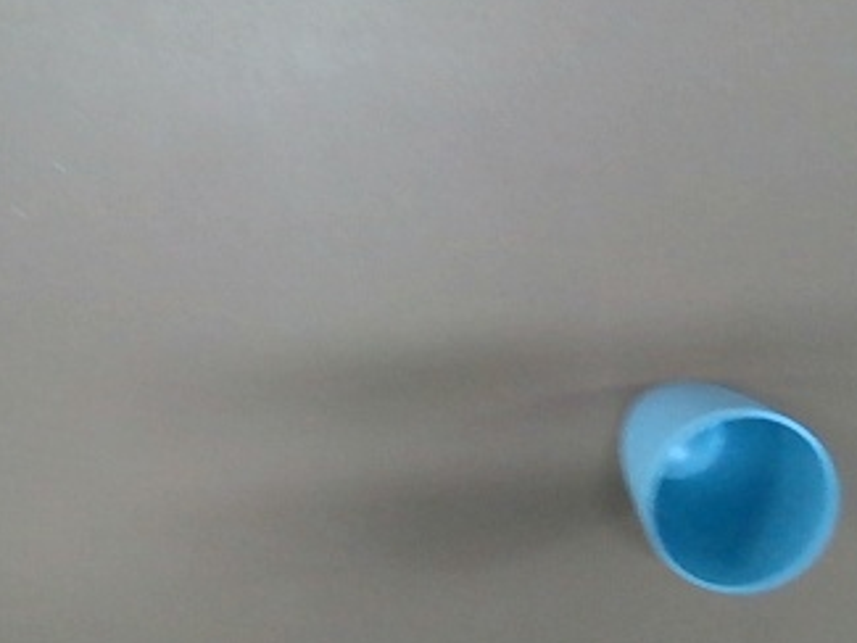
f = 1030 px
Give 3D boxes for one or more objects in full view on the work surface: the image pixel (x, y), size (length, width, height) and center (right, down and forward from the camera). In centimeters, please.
1. blue plastic cup: [726, 488], [8.3, 8.1, 8.9], [13.4, 7.0, 49.0] cm

